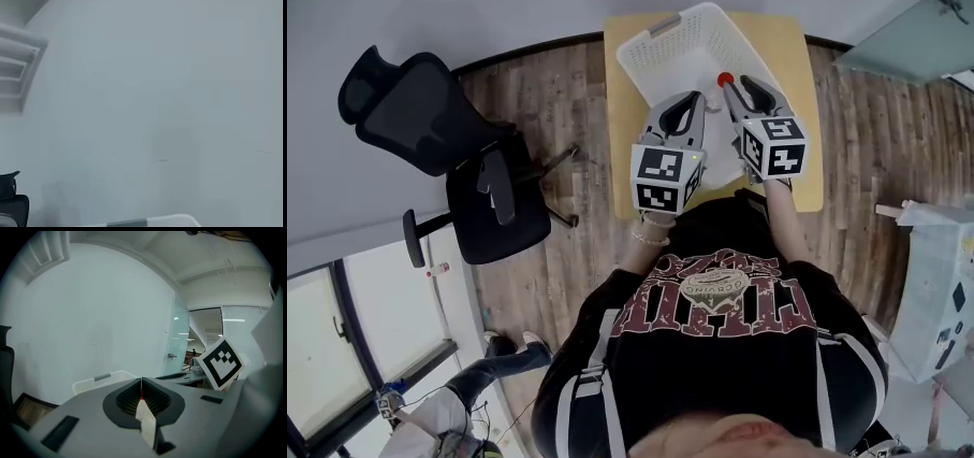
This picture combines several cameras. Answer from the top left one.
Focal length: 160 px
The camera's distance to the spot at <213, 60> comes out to 680 mm.
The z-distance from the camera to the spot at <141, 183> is 739 mm.
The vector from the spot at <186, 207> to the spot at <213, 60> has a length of 666 mm.
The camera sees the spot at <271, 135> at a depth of 542 mm.
